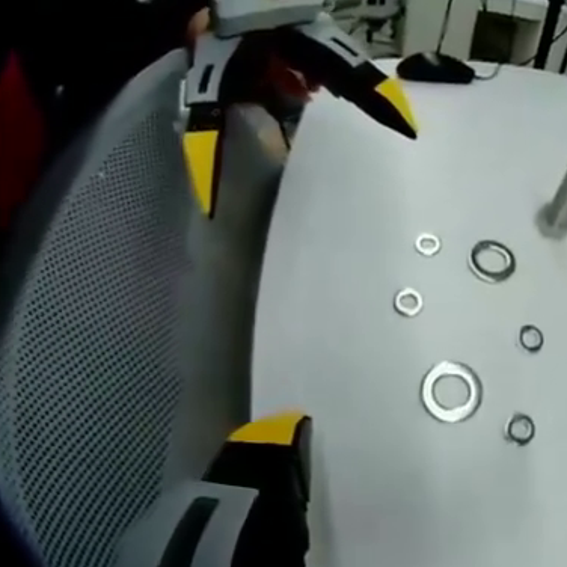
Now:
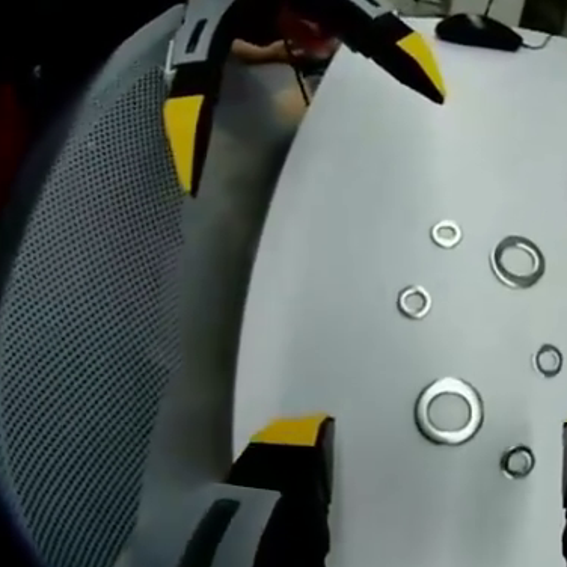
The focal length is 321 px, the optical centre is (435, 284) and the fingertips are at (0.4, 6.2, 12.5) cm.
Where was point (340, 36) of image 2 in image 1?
[324, 84]
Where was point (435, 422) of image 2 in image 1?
[440, 401]
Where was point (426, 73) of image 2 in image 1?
[400, 113]
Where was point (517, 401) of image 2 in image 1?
[509, 376]
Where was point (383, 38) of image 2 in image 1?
[363, 84]
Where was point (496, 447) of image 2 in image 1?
[498, 418]
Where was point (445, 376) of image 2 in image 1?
[443, 360]
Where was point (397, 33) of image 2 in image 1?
[374, 80]
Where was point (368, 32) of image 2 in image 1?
[349, 79]
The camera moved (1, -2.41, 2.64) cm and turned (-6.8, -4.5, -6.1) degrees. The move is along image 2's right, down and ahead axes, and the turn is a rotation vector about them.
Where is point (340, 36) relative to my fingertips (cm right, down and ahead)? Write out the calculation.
Same point in image 1: (324, 84)
Lens distortion: too large to triangulate
Estimated depth ≈ 14.8 cm
Right of the camera ≈ -5.9 cm
Down from the camera ≈ -15.4 cm
From the fingertips = (right, down, depth) - fingertips = (-5.9, -15.4, 14.8) - (0.4, 6.2, 12.5) = (-6.3, -21.6, 2.3) cm
Between the fingers? no
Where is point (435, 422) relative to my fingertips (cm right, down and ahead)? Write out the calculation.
Same point in image 1: (440, 401)
Lens distortion: small
Without the rotation = (440, 401) rotated by (6.8, 4.5, 6.1) degrees = (455, 361)
Shift in y = 361 - 422 = -61 px
Pixels from centre = 361 - 284 = 77 px
Depth = (focal length × move down - pixels from centre × move ahead) / shift = (321 × (-2.41) - 77 × 2.64) / (-61) = (-773.61 - 203.28) / (-61) = -976.89 / (-61) = 16.0 cm
Right of the camera ≈ 0.0 cm
Down from the camera ≈ 7.3 cm
From the fingertips = (right, down, depth) - fingertips = (0.0, 7.3, 16.0) - (0.4, 6.2, 12.5) = (-0.4, 1.1, 3.5) cm
Between the fingers? no
